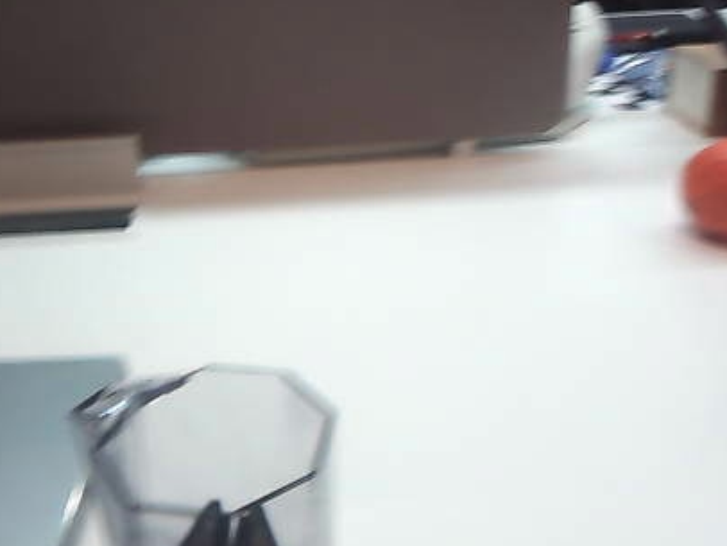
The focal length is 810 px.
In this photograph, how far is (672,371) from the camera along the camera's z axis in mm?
487

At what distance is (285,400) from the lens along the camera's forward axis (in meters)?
0.33

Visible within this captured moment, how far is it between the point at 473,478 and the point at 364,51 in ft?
1.53

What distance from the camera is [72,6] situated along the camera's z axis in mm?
701

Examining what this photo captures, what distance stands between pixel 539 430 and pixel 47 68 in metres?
0.55

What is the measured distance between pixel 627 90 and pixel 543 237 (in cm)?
46.2

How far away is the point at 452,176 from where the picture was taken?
30.53 inches

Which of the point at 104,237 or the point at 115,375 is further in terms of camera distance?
the point at 104,237

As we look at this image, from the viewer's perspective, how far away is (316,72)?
759mm

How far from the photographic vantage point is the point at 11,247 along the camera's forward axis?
0.65m

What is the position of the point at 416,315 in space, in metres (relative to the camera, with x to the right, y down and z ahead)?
(0.035, 0.028, 0.546)

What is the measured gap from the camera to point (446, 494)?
1.303 feet

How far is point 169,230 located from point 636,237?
0.38m

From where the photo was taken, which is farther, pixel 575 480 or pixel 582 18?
pixel 582 18

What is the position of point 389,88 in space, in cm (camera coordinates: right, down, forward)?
(2.5, -17.7, 77.5)

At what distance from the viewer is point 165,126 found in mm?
769

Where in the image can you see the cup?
(215, 466)

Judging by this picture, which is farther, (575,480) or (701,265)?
(701,265)
